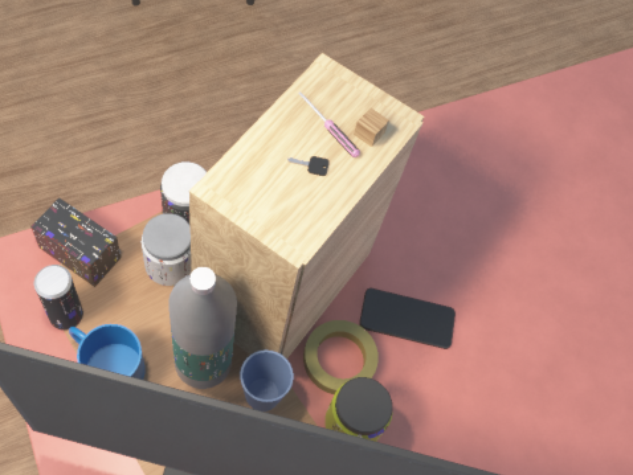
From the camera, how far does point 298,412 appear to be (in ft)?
4.039

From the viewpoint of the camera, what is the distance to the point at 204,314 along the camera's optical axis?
100.3 centimetres

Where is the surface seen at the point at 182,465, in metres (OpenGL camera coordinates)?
(-0.172, -0.291, -1.039)

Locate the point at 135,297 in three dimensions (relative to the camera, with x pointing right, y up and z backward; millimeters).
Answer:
(-288, -95, -1281)

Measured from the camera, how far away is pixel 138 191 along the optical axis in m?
2.308

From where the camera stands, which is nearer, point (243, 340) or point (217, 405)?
point (217, 405)

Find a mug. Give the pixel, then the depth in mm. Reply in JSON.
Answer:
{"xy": [110, 349], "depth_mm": 1233}

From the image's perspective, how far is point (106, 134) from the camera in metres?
2.382

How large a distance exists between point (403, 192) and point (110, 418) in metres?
0.710

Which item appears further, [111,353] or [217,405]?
[111,353]

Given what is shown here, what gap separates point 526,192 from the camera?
4.801 feet

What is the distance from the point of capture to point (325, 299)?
1236 millimetres

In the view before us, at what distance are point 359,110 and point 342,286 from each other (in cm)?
37.7

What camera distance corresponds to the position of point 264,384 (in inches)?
48.79

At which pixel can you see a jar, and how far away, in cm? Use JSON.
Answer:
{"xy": [360, 409], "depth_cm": 114.0}

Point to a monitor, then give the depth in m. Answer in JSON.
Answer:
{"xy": [249, 463], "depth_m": 0.941}

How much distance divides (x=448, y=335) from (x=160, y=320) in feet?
1.495

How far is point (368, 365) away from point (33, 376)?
22.53 inches

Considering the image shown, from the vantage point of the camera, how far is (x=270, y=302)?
104.6 centimetres

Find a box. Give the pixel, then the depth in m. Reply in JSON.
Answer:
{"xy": [77, 241], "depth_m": 1.229}
